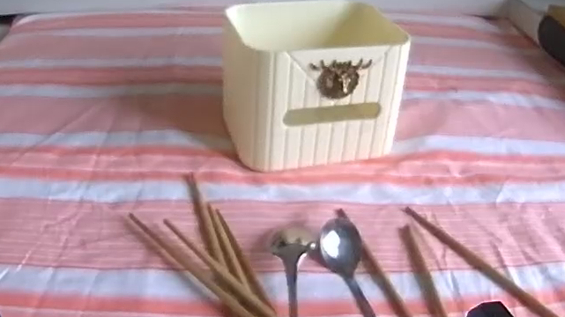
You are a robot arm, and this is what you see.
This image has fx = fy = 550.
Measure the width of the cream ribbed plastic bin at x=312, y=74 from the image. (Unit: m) About 0.173 m, judging by the image.
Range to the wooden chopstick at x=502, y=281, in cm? 39.0 cm, roughly.
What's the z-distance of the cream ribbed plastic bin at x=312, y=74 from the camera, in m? The depth is 0.464 m.
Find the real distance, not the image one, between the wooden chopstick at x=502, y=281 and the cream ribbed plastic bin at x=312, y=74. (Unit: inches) Looks like 9.3 in.
